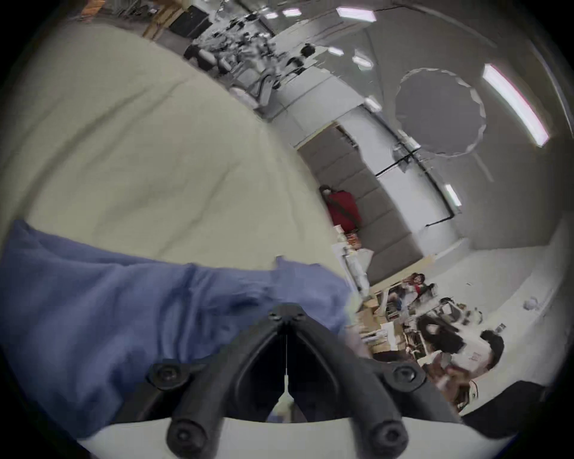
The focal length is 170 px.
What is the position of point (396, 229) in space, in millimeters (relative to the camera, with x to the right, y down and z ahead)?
(593, 0, 803)

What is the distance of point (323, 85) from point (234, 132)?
3323mm

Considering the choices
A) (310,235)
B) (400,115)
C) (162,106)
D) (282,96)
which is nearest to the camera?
(162,106)

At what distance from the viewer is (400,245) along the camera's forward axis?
0.78 meters

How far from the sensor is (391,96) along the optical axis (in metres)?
5.19

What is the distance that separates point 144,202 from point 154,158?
0.07 metres

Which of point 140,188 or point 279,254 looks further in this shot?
point 279,254

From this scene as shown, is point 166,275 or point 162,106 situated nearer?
point 166,275

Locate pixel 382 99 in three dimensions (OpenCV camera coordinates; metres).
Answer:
(4.814, -6.595, 6.041)

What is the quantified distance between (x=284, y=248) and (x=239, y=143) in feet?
0.96

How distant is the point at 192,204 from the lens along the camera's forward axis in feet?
0.59

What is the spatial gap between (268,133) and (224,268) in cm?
78.5

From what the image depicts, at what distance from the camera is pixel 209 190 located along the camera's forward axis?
0.21 metres

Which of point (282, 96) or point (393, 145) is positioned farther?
point (393, 145)

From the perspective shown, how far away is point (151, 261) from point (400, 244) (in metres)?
0.99

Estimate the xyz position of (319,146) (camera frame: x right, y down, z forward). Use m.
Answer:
(0.236, -0.616, 1.145)

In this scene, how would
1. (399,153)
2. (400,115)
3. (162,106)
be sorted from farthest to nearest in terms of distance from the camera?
(399,153) → (400,115) → (162,106)

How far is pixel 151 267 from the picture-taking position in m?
0.10

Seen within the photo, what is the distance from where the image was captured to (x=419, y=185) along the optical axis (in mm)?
5173

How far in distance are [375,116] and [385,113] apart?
22.62 inches

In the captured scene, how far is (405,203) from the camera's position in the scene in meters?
5.49

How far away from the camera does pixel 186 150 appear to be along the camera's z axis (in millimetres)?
206

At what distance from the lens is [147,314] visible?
0.08m
